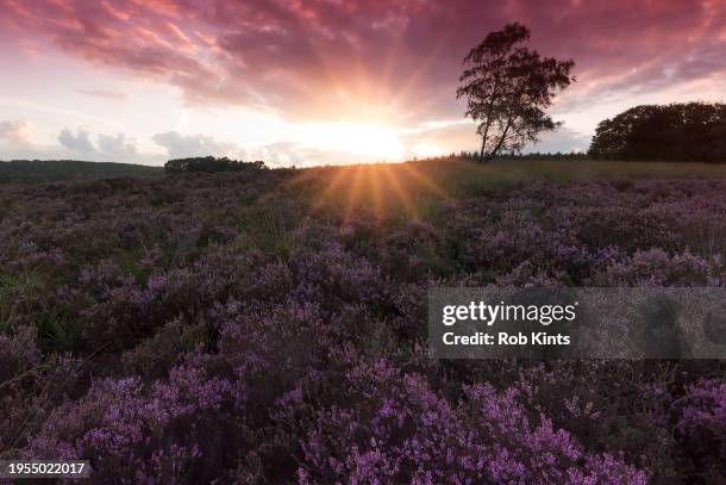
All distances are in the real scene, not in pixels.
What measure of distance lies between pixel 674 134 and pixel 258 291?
183ft

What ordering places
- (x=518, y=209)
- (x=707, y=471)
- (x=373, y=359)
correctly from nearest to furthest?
(x=707, y=471), (x=373, y=359), (x=518, y=209)

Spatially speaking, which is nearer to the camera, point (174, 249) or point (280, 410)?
point (280, 410)

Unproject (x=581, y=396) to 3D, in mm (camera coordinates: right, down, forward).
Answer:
(1166, 820, 2220)

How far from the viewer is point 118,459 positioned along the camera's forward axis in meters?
2.03

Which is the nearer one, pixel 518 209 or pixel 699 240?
pixel 699 240

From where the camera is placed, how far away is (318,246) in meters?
5.85

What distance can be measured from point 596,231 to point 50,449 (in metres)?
6.00

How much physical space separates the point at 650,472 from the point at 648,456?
0.83ft

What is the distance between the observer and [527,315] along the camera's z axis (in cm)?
331

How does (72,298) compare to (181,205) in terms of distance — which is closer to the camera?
(72,298)

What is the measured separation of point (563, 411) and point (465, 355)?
76 centimetres

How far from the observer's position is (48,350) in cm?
382

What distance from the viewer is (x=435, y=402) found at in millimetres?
2148

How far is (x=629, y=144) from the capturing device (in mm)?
50016

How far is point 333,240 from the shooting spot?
6043mm

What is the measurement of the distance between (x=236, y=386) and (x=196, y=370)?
1.15 ft

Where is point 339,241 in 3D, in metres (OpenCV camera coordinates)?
(-0.34, -0.02, 6.12)

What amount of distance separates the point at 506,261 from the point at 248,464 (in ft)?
12.1

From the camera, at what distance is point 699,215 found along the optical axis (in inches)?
255

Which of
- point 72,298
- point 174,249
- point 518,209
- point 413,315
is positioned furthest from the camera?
point 518,209

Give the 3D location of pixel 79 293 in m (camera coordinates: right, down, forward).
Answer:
(-3.17, 0.57, 4.64)

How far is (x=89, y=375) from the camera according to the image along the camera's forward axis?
3210 millimetres
